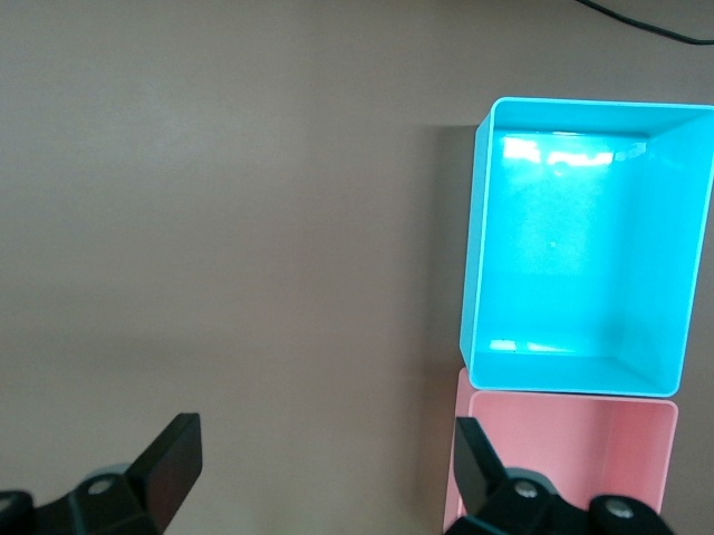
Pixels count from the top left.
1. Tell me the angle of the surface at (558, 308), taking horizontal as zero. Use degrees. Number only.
1
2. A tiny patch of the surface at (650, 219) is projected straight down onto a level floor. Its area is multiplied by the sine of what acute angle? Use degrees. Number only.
2
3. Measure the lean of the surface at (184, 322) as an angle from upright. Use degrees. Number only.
90
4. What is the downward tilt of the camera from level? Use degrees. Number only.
82
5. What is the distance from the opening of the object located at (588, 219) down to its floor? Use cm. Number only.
10.4
